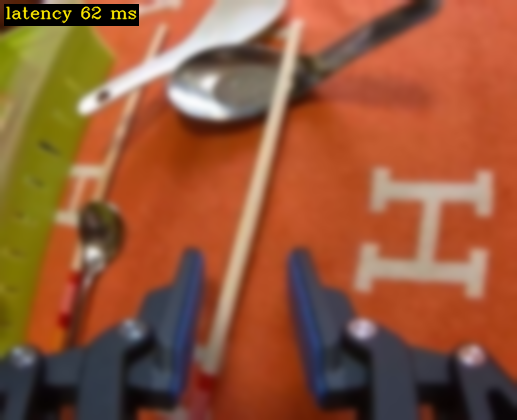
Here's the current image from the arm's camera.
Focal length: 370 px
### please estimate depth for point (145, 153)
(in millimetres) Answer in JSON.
{"result_mm": 176}

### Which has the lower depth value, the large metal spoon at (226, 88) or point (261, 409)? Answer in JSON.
{"result": "point (261, 409)"}

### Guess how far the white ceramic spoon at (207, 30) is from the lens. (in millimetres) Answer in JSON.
{"result_mm": 172}

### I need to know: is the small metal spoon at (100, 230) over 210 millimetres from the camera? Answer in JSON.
{"result": false}

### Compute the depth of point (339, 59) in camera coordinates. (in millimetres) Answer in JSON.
{"result_mm": 134}

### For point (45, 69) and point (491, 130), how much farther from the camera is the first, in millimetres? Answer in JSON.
{"result_mm": 44}

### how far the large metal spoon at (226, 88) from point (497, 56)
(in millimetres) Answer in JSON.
{"result_mm": 120}

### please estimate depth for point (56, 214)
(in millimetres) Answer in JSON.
{"result_mm": 190}

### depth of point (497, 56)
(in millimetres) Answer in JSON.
{"result_mm": 121}

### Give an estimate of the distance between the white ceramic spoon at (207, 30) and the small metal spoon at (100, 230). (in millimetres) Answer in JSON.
{"result_mm": 113}

